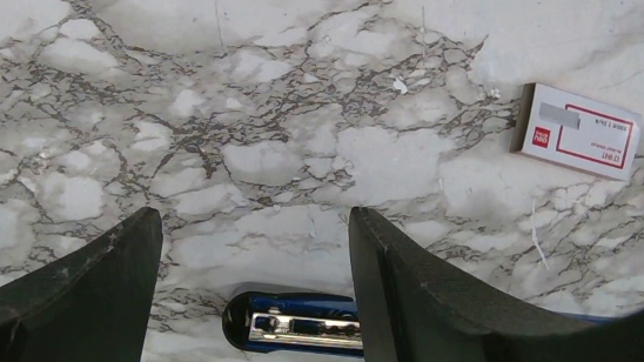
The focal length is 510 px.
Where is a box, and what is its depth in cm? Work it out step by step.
Position in the image: (576, 133)
Endpoints: (568, 166), (586, 99)
Apparent span = sqrt((586 - 568)^2 + (166 - 99)^2) = 69 px
Real span: about 3.8 cm
Distance = focal length * real span / apparent span = 510 * 3.8 / 69 = 28.1 cm
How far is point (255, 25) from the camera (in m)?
0.26
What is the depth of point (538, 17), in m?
0.28
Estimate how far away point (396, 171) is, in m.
0.27
